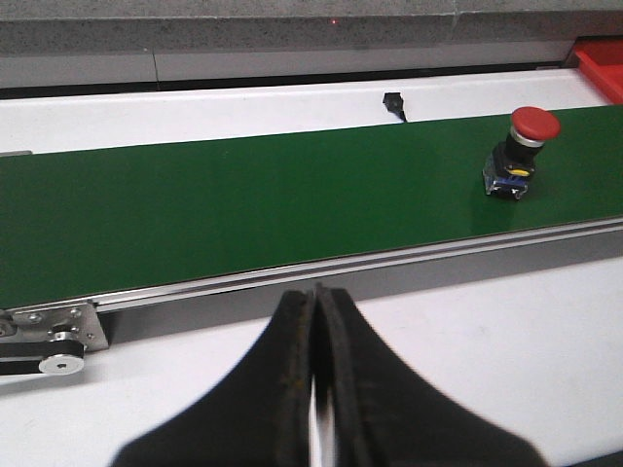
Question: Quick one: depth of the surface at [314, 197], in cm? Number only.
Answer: 39.9

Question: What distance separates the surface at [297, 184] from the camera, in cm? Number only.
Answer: 40.8

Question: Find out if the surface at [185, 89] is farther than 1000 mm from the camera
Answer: no

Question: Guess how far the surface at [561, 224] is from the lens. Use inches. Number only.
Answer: 15.8

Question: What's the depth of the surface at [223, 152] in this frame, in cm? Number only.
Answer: 42.6

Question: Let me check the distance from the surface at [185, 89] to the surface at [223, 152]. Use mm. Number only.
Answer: 214

